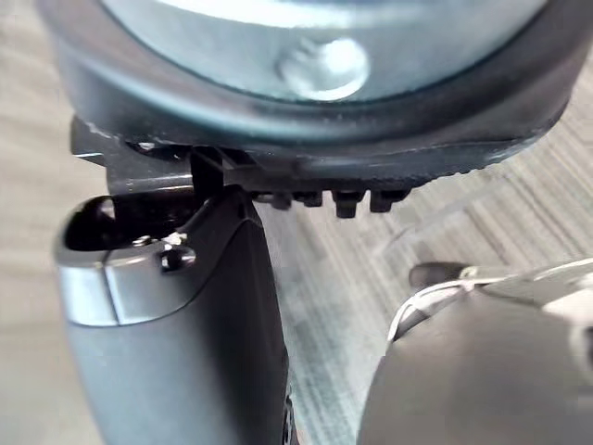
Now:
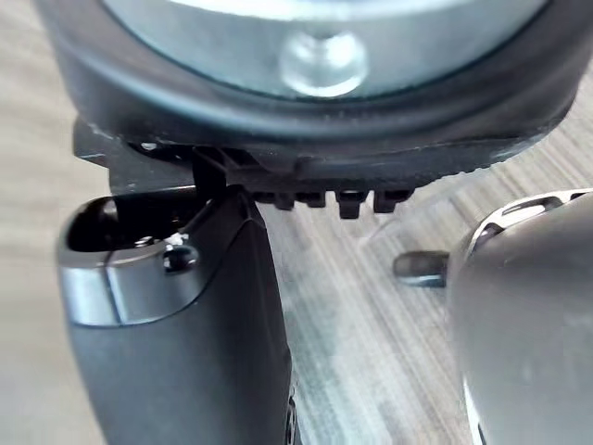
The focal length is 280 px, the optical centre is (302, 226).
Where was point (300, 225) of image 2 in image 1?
[316, 235]
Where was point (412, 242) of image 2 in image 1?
[427, 253]
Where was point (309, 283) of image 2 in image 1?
[324, 293]
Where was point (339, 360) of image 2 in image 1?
[354, 372]
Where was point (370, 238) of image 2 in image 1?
[384, 249]
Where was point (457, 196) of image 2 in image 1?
[473, 207]
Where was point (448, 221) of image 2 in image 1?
[464, 232]
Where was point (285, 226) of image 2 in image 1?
[301, 235]
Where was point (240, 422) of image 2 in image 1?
on the gripper
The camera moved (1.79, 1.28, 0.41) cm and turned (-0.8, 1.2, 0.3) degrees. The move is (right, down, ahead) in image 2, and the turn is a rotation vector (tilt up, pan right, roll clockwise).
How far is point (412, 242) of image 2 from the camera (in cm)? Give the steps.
In image 1: (427, 253)
Lens distortion: small
With the camera's turn undone = (427, 253) rotated by (0.8, -1.2, -0.3) degrees = (420, 248)
Shift in x = 420 - 412 = 8 px, too small to triangulate
Depth by eye ≈ 55.5 cm
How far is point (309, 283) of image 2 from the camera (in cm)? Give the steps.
In image 1: (324, 293)
Lens distortion: small
With the camera's turn undone = (324, 293) rotated by (0.8, -1.2, -0.3) degrees = (318, 289)
Shift in x = 318 - 309 = 9 px, too small to triangulate
Depth by eye ≈ 59.5 cm
